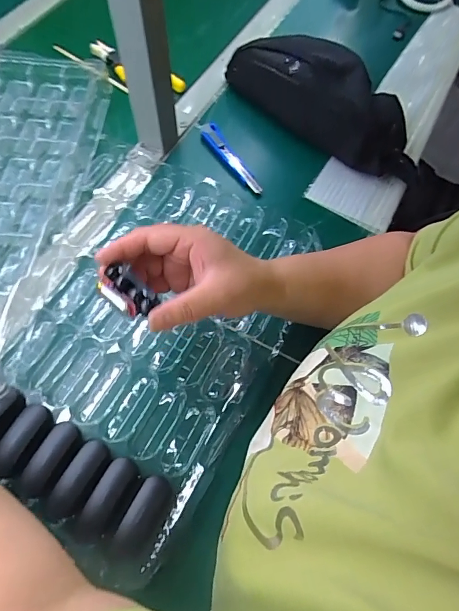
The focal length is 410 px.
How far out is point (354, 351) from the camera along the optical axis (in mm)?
303

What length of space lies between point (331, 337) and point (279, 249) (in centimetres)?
18.9

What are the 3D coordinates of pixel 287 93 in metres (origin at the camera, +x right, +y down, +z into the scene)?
(0.075, -0.276, 0.536)

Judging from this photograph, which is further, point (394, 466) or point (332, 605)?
point (394, 466)

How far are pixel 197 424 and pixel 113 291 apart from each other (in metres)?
0.168

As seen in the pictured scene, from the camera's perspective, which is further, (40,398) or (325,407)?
(40,398)

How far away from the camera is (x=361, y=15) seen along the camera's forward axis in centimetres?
67.9

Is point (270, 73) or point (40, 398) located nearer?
point (40, 398)

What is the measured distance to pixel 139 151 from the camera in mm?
537

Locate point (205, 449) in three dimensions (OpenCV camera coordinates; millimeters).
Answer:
(-23, 138, 394)

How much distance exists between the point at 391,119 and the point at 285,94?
14.0 cm

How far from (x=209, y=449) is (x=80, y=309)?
0.203 metres

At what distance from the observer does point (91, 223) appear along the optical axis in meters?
0.502

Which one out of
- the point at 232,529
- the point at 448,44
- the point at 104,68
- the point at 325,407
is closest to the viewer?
the point at 232,529

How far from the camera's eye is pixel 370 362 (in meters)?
0.286

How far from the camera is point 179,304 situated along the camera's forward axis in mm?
305

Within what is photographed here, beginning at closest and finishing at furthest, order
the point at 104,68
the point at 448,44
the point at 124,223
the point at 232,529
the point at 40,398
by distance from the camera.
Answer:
the point at 232,529 < the point at 40,398 < the point at 124,223 < the point at 104,68 < the point at 448,44

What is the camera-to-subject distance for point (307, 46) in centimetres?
55.3

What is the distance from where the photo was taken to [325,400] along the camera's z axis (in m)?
0.300

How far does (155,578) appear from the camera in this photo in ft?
1.139

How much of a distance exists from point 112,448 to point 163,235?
19.9cm

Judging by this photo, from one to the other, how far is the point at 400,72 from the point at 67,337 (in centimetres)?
61.2

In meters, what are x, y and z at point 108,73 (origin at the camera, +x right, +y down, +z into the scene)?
(-0.177, -0.339, 0.601)
